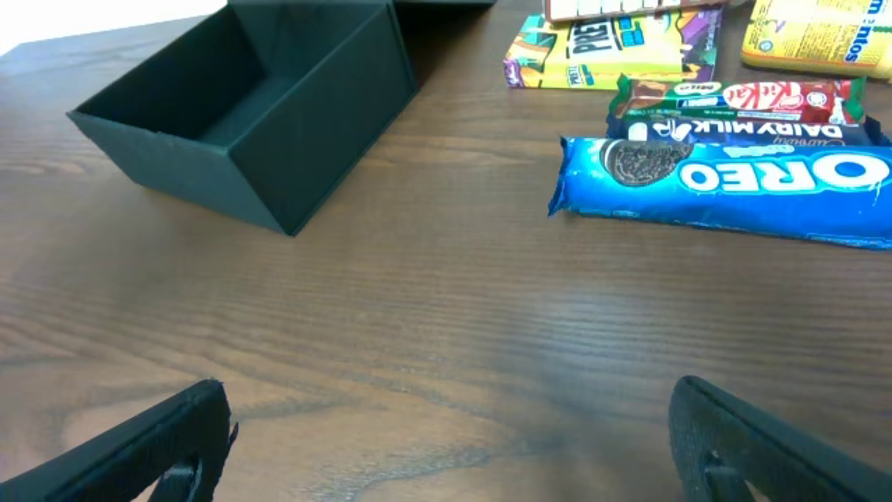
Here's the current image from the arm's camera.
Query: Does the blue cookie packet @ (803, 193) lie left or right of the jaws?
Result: right
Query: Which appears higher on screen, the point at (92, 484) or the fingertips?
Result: the fingertips
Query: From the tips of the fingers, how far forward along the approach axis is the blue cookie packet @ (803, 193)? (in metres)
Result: 0.134 m
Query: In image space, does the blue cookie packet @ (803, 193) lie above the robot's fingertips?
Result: yes
